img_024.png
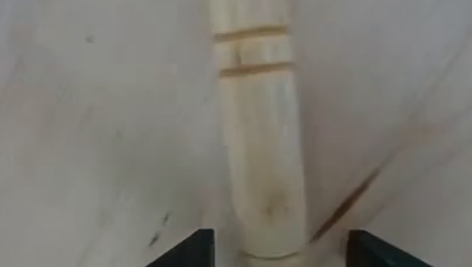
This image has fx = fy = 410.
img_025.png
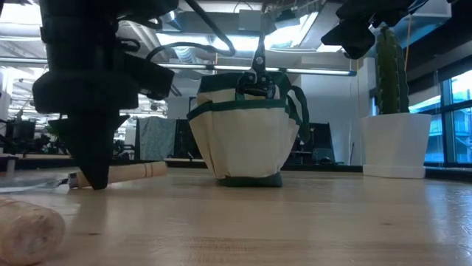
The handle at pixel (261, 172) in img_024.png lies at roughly 10.0 cm from the camera.
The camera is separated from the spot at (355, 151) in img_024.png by 10.5 cm.
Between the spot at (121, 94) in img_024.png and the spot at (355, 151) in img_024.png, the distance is 6.4 cm.
